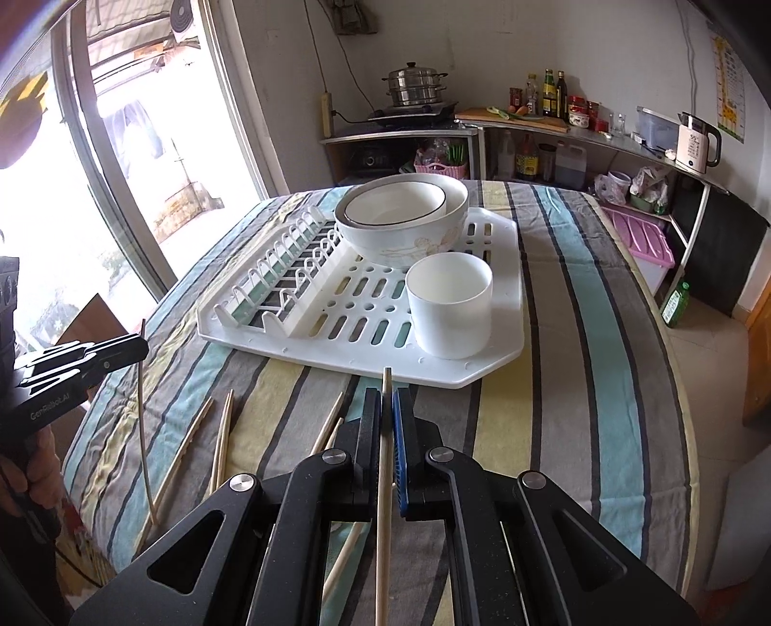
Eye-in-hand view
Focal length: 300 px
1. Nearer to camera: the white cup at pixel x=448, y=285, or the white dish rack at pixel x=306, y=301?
Closer: the white cup
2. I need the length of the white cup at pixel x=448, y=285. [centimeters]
My estimate is 8.9 cm.
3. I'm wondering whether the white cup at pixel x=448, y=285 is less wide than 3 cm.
no
